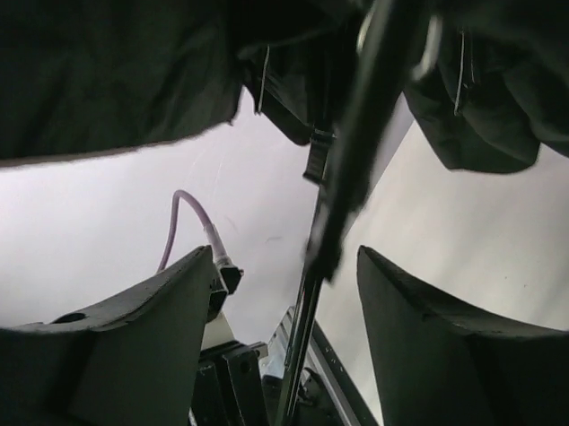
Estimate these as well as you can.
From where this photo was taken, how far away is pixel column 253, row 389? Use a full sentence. Looking through the camera, pixel column 253, row 389 is about 8.8 inches away.
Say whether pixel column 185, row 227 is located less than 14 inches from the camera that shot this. no
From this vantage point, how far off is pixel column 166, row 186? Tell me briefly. The depth of pixel column 166, row 186 is 26.9 inches.
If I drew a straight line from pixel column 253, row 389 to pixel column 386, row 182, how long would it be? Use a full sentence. Pixel column 253, row 389 and pixel column 386, row 182 are 21.3 inches apart.
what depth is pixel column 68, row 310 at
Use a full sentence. The picture puts pixel column 68, row 310 at a depth of 27.5 inches.
